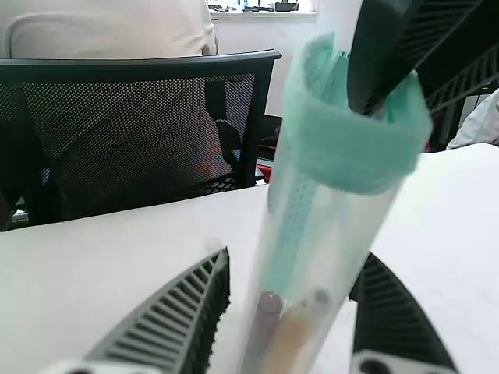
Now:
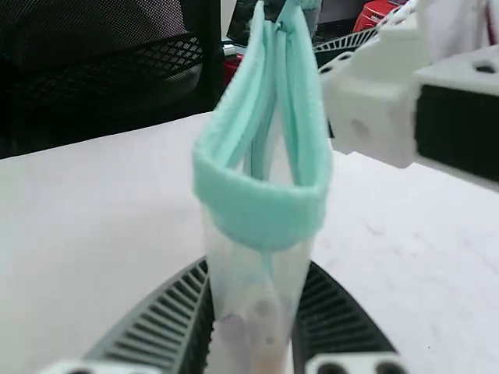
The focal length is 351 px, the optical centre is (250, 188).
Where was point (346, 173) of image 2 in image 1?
[375, 246]
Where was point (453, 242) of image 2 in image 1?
[490, 307]
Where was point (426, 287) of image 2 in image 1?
[467, 349]
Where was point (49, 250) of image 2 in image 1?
[88, 306]
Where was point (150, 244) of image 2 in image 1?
hidden
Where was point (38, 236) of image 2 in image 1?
[80, 294]
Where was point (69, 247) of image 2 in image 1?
[107, 304]
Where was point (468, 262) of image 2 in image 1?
out of view
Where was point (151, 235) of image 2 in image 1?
hidden
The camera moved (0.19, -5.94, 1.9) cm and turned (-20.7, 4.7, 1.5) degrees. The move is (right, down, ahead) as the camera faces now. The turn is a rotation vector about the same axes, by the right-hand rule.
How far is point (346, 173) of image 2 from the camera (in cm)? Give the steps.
Match in image 1: (375, 246)
Lens distortion: small
Corrected for the turn = (375, 246) rotated by (20.7, -4.7, -1.5) degrees = (344, 115)
Parallax in y = 115 − 173 = -58 px
Pixels from centre = 115 − 188 = -73 px
Depth = (focal length × move down − pixels from centre × move ahead) ÷ parallax = (351 × (-5.94) − (-73) × 1.9) ÷ (-58) = (-2084.94 − (-138.7)) ÷ (-58) = -1946.24 ÷ (-58) = 33.6 cm
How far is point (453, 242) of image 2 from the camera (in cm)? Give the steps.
Match in image 1: (490, 307)
Lens distortion: small
Corrected for the turn = (490, 307) rotated by (20.7, -4.7, -1.5) degrees = (441, 168)
Parallax in y = 168 − 242 = -74 px
Pixels from centre = 168 − 188 = -20 px
Depth = (focal length × move down − pixels from centre × move ahead) ÷ parallax = (351 × (-5.94) − (-20) × 1.9) ÷ (-74) = (-2084.94 − (-38)) ÷ (-74) = -2046.94 ÷ (-74) = 27.7 cm
